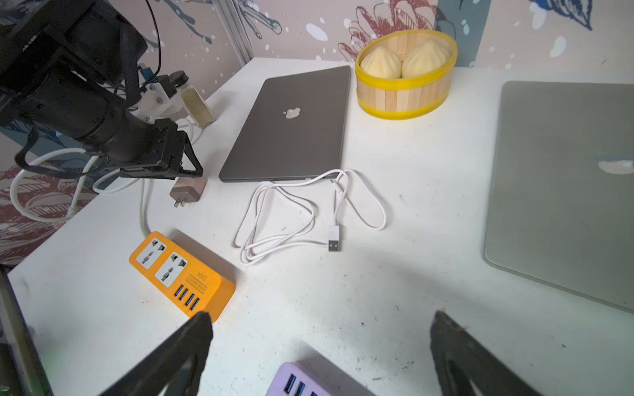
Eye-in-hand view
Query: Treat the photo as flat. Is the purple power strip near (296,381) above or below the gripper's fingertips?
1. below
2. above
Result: 1.
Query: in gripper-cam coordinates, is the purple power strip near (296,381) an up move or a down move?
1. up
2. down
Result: 2.
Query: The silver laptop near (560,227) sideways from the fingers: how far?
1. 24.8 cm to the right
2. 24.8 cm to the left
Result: 1.
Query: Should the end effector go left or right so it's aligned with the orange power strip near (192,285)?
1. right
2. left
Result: 2.
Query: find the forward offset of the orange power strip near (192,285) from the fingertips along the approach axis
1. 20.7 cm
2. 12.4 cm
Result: 2.
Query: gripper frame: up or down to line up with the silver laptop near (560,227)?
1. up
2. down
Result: 2.
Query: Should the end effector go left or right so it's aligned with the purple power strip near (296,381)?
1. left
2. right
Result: 1.
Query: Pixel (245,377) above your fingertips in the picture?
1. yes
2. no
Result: 2.
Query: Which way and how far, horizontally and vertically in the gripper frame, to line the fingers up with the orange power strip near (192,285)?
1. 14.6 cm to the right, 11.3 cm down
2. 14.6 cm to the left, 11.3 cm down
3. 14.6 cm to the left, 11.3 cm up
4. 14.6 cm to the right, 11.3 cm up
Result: 2.
